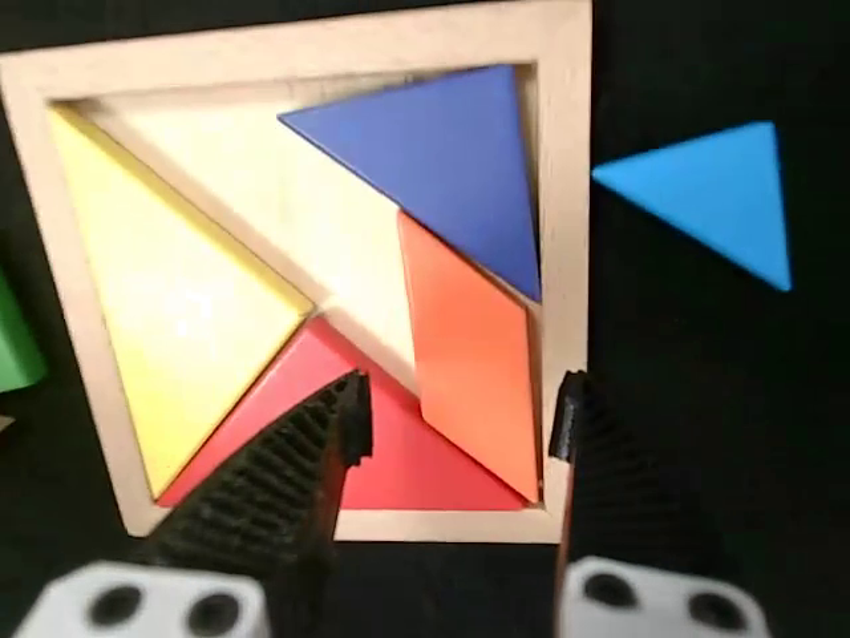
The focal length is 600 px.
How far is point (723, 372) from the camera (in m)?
0.138
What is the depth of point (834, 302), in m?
0.130
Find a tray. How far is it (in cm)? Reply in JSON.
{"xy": [292, 47], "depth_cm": 12.2}
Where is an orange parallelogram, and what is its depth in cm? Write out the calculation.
Position in the image: (472, 346)
Edges: (416, 364), (534, 350)
Span in pixels = sqrt((534 - 416)^2 + (364 - 350)^2) = 119 px
Actual span ≈ 2.7 cm
Distance = focal length * actual span / span in pixels = 600 * 2.7 / 119 = 13.6 cm
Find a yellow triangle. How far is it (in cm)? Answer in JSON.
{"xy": [173, 306], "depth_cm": 14.6}
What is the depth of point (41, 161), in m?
0.137
